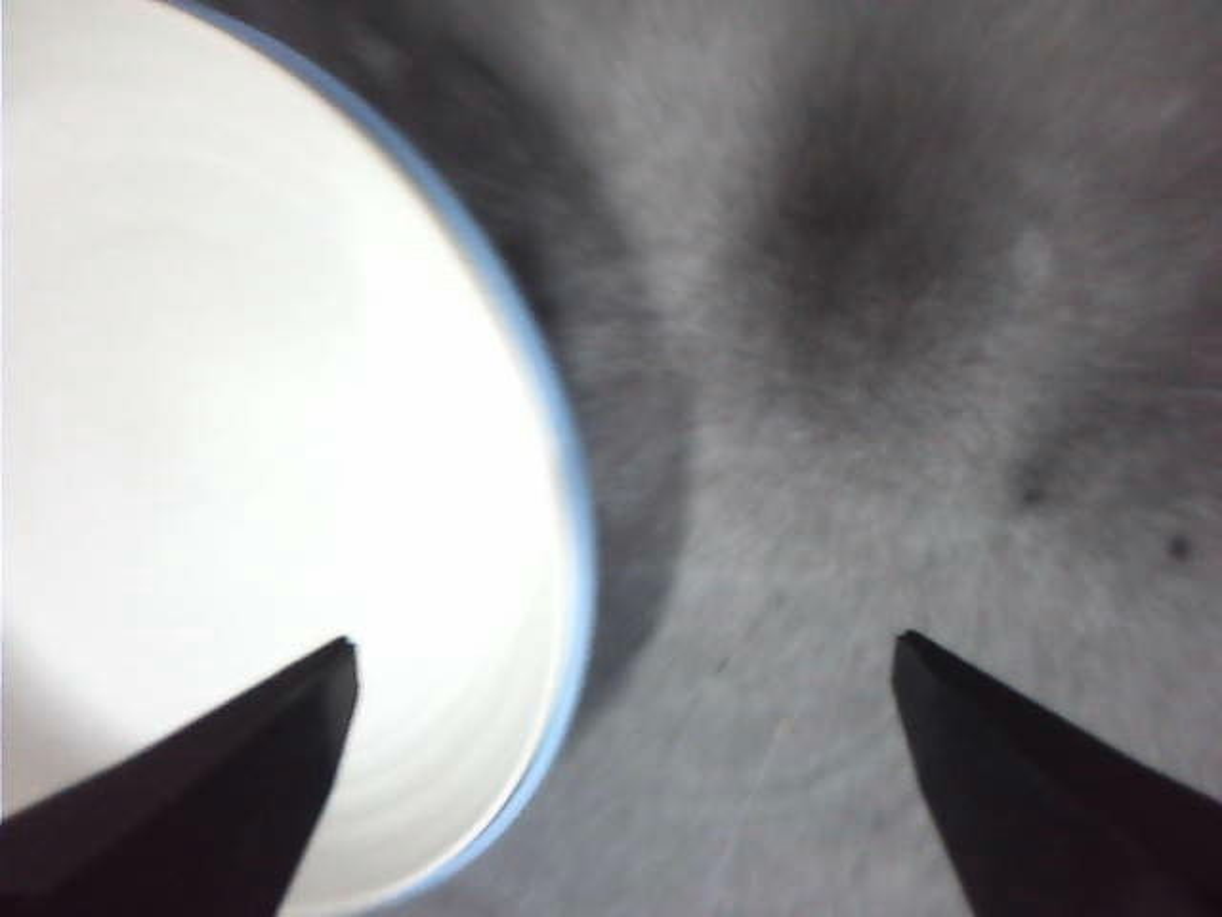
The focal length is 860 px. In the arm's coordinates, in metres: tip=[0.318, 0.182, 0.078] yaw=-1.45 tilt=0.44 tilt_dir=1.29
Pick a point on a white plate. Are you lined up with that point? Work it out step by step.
White plate: at (291, 434)
Going straight down, the gripper lands at: (733, 560)
Error right in the picture ≈ -0.095 m
Error up in the picture ≈ 0.020 m
Picture right, in the arm's axes = (cos(yaw), sin(yaw)) = (cos(-1.45), sin(-1.45)) = (0.121, -0.993)
Picture up, in the arm's axes = (-sin(yaw), cos(yaw)) = (0.993, 0.121)
Move = error right × picture right + error up × picture up = -0.095 × (0.121, -0.993) + 0.020 × (0.993, 0.121) = (0.008, 0.097) m
Goal = tip + move = (0.318, 0.182) + (0.008, 0.097) = (0.326, 0.279) m
Distance to move = √(0.008² + 0.097²) = 0.097 m
Lined up (within 0.02 m)? 0.097 ≥ 0.02, so no
